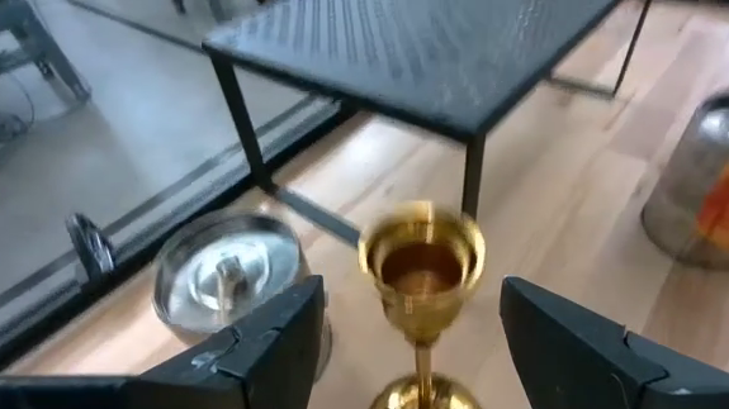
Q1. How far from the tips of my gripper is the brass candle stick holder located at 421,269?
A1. 0.4 in in a straight line.

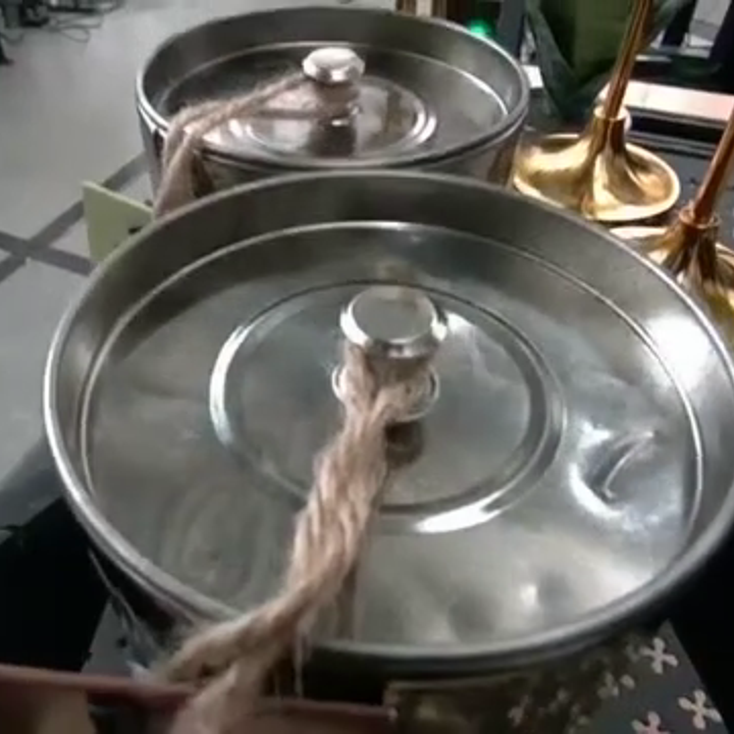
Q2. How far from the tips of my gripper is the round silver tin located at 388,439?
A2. 0.9 in in a straight line.

